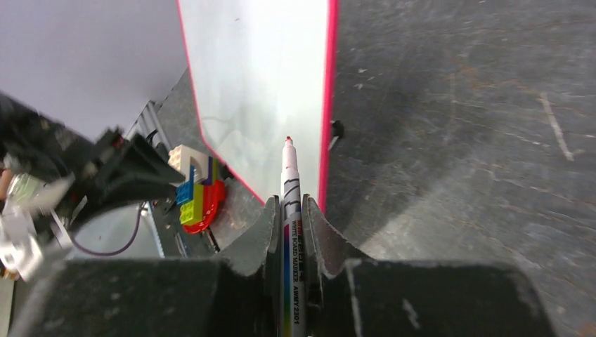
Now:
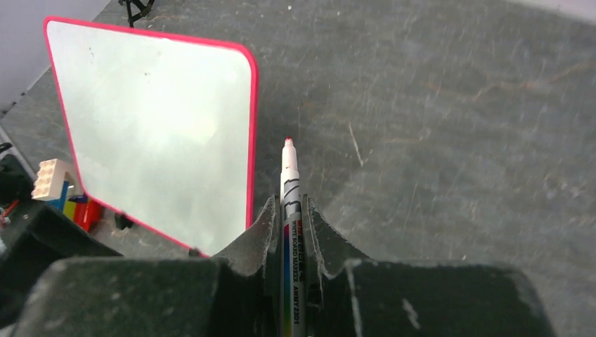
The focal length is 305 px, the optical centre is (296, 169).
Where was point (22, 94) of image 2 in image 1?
[172, 89]
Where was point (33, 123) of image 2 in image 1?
[177, 114]
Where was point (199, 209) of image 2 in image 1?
hidden
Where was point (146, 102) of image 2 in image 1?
[256, 79]
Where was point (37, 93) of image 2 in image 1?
[181, 86]
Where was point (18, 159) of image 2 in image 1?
[166, 147]
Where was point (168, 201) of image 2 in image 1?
hidden
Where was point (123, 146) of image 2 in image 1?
[236, 133]
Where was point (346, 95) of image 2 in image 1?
[538, 48]
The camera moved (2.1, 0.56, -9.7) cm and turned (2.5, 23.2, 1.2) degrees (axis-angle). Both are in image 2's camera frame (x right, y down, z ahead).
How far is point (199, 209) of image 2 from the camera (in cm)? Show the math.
Same point in image 1: hidden, so can't triangulate
Depth ≈ 38.7 cm
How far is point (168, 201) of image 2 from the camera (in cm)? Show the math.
Same point in image 1: hidden, so can't triangulate
Depth ≈ 41.1 cm
